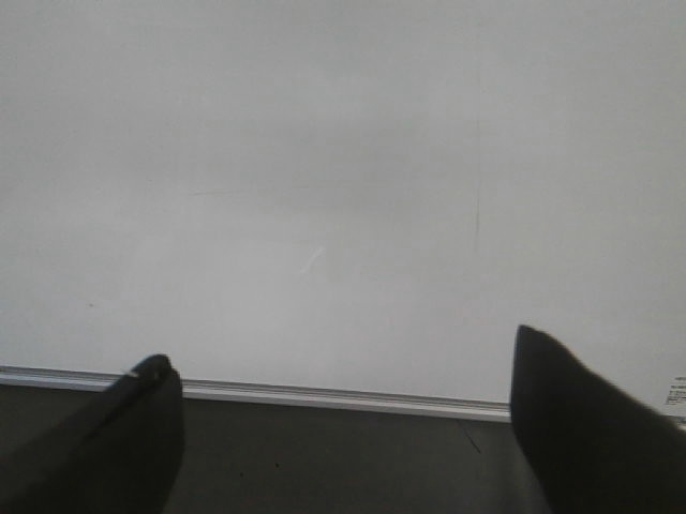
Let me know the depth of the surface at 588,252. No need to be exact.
33 cm
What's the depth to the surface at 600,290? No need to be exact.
35 cm
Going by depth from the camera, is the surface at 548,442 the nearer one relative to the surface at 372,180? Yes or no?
yes
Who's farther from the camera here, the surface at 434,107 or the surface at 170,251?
the surface at 170,251
